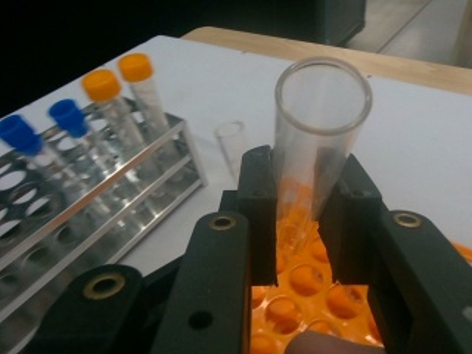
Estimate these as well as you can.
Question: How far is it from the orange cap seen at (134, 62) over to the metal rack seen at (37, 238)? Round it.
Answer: 12 centimeters

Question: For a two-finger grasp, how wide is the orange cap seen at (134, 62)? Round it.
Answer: 2 centimeters

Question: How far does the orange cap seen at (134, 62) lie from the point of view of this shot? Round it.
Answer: 21 centimeters

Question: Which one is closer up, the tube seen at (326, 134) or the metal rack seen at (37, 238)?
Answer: The tube

